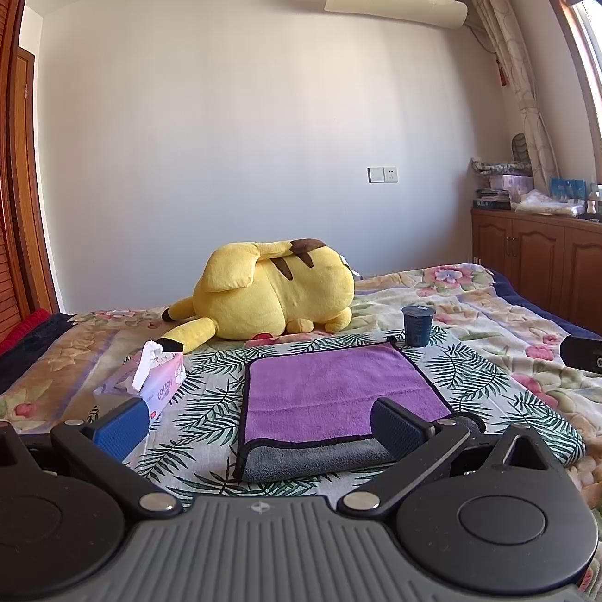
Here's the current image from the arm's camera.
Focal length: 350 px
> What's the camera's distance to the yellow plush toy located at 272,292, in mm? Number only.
778
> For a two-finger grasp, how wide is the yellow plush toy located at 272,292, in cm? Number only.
21.1
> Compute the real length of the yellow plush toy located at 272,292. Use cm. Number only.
37.5
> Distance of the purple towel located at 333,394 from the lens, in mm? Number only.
484
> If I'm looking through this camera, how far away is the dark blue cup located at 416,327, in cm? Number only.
60.1
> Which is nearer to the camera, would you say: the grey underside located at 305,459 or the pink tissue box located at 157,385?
grey underside
